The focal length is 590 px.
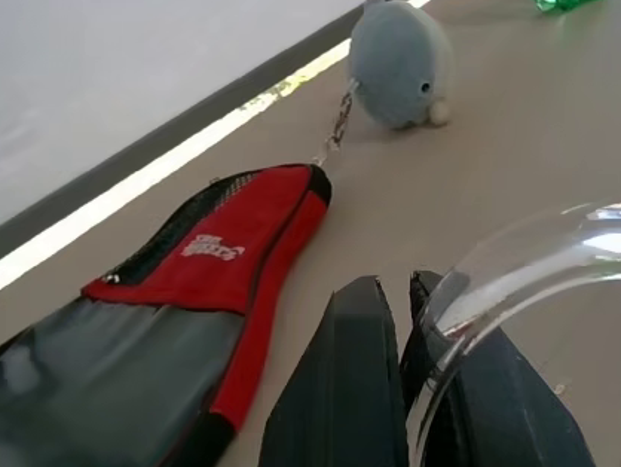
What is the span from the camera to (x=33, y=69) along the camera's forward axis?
23.22 inches

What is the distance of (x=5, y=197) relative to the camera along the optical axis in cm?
59.6

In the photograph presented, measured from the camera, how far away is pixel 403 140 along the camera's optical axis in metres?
0.384

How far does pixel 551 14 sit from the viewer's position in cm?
47.7

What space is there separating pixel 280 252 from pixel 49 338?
0.436ft

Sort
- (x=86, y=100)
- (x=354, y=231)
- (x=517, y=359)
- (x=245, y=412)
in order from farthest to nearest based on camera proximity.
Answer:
1. (x=86, y=100)
2. (x=354, y=231)
3. (x=245, y=412)
4. (x=517, y=359)

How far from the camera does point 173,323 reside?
282 mm

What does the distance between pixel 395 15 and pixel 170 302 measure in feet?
0.735

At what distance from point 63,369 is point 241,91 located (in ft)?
1.580

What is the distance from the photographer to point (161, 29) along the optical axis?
64.8 centimetres

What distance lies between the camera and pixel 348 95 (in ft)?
1.251

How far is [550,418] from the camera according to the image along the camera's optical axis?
2.52 inches

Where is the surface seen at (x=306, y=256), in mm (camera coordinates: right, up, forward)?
(-2, -12, 315)

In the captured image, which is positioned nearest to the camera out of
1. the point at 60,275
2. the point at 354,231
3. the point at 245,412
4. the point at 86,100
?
the point at 245,412

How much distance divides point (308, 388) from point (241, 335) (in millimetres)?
186

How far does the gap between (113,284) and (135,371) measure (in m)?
0.084

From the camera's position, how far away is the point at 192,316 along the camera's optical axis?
28.0 centimetres

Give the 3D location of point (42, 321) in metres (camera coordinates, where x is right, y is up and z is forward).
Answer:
(-0.150, -0.050, 0.334)

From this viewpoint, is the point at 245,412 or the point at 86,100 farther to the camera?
the point at 86,100

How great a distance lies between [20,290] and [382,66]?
30.7 centimetres

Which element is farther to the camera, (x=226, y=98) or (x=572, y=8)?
(x=226, y=98)

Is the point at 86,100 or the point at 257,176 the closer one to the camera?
the point at 257,176

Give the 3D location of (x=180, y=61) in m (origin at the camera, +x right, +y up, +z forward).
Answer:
(-0.145, 0.192, 0.666)
